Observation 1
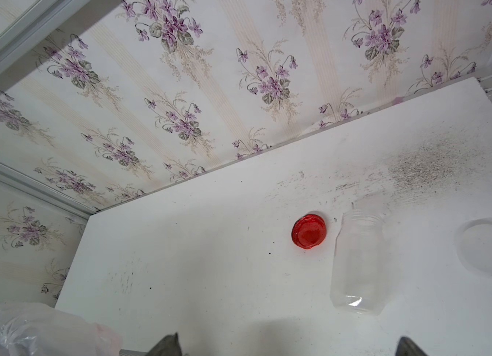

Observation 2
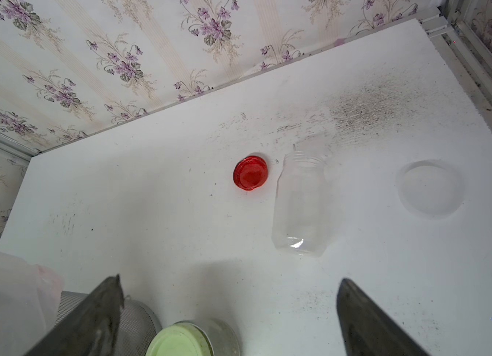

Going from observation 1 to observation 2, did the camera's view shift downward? yes
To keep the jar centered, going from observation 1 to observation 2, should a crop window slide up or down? up
